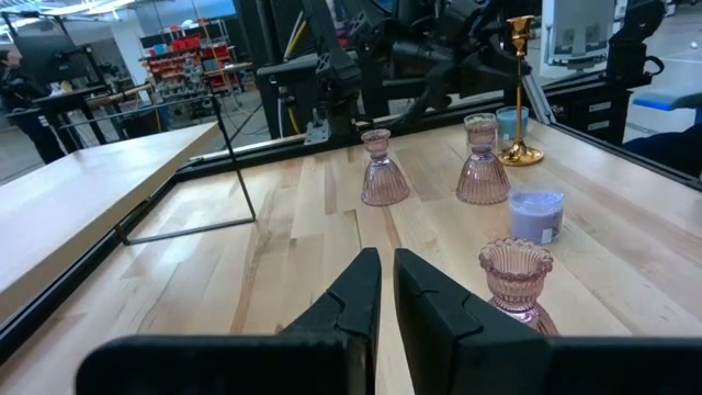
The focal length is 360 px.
Out of the surface at (330, 309) and the surface at (446, 238), which is closer in? Return JSON. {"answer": "surface at (330, 309)"}
Out of the surface at (567, 56) and the surface at (318, 46), which is closer in? Return JSON. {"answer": "surface at (318, 46)"}
Out of the surface at (650, 261) and the surface at (357, 279), which is closer in? Return JSON. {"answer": "surface at (357, 279)"}
Tell me the distance from the viewpoint to the surface at (421, 368). In centimetres, please. Return JSON. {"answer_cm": 7.7}
Checking: how far is the surface at (421, 368) from the surface at (330, 309)? In centimetres, please. Return JSON. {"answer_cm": 2.7}
Distance from the surface at (357, 279) to the surface at (446, 238)? In centimetres, please. Return JSON. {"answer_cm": 32.1}
